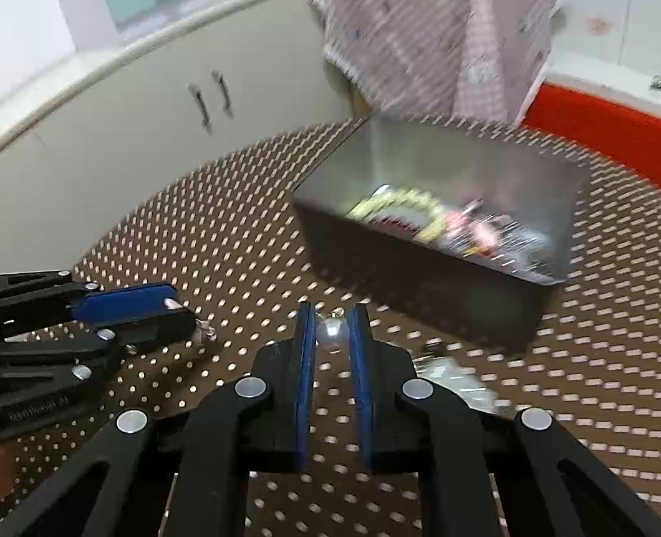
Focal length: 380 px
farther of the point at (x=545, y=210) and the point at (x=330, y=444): point at (x=545, y=210)
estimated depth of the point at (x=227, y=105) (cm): 83.1
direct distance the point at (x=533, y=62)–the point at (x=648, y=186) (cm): 103.7
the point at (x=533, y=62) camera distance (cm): 99.0
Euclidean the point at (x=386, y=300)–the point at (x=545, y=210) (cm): 11.4
